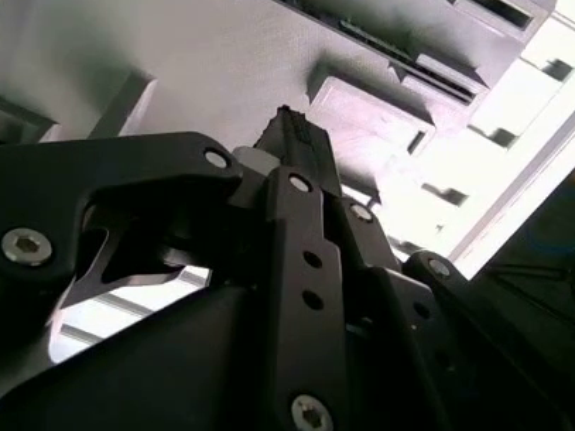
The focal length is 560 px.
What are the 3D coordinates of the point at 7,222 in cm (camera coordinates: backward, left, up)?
(-7.6, 3.9, -0.1)

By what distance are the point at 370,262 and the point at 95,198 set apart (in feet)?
0.180

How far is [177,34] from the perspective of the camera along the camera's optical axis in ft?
0.792

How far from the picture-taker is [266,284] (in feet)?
0.293

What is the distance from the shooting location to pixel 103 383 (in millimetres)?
66

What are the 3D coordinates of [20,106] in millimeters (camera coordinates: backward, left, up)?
(-261, 130, 53)

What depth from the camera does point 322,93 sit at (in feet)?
0.808

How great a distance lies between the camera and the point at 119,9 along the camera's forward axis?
0.235m

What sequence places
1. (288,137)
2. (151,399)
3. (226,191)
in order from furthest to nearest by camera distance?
(288,137)
(226,191)
(151,399)

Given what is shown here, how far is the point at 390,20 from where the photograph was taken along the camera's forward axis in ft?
0.785

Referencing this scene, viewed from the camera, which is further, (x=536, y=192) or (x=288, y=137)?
(x=536, y=192)

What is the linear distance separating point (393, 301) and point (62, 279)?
0.054 m

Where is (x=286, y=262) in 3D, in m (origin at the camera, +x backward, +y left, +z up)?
(-0.093, 0.000, -0.008)

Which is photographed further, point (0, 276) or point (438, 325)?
point (438, 325)

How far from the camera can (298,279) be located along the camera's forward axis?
0.298ft

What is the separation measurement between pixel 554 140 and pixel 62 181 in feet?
0.845

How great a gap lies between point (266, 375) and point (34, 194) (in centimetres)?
4.4

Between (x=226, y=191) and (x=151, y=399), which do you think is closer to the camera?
(x=151, y=399)

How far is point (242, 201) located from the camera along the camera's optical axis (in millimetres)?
121

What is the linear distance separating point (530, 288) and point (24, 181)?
1357mm

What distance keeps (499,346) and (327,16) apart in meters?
0.170

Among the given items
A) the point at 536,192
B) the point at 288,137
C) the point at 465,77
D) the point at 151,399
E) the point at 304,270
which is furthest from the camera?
the point at 536,192

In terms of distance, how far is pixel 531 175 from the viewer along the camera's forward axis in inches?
11.54
